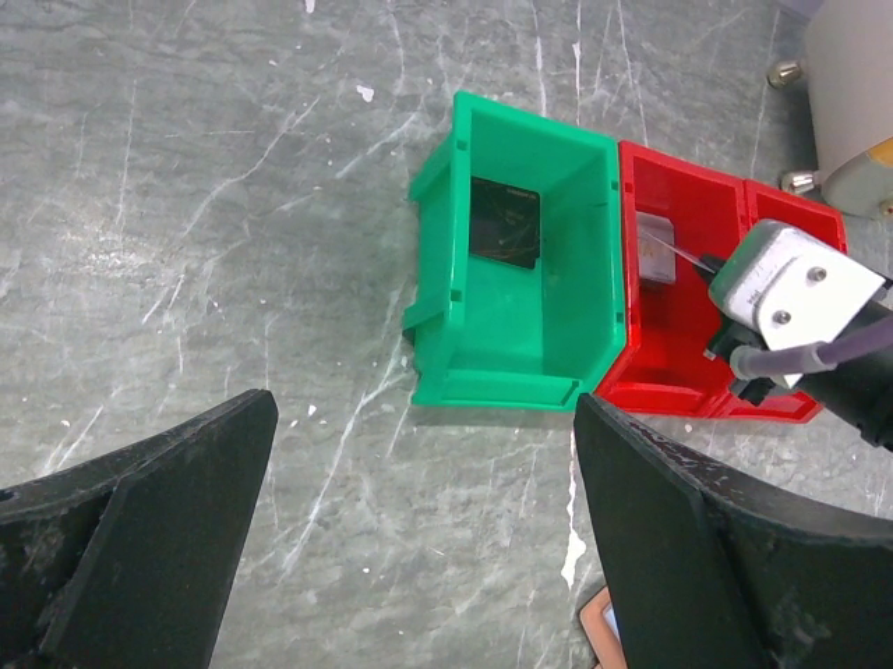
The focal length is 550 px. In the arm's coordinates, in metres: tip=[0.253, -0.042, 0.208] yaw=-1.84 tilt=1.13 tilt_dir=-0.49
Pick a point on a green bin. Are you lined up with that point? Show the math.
Green bin: at (516, 328)
Spot straight below the gripper: (311, 432)
Error right in the image ≈ 0.142 m
Error up in the image ≈ 0.078 m
Image right, in the arm's axes = (cos(yaw), sin(yaw)) = (cos(-1.84), sin(-1.84)) = (-0.266, -0.964)
Image up, in the arm's axes = (-sin(yaw), cos(yaw)) = (0.964, -0.266)
Move = error right × image right + error up × image up = 0.142 × (-0.266, -0.964) + 0.078 × (0.964, -0.266) = (0.037, -0.158) m
New position = tip + move = (0.253, -0.042) + (0.037, -0.158) = (0.290, -0.200) m
Distance to move = √(0.037² + (-0.158)²) = 0.162 m
Lined up (within 0.02 m)? 0.162 ≥ 0.02, so no
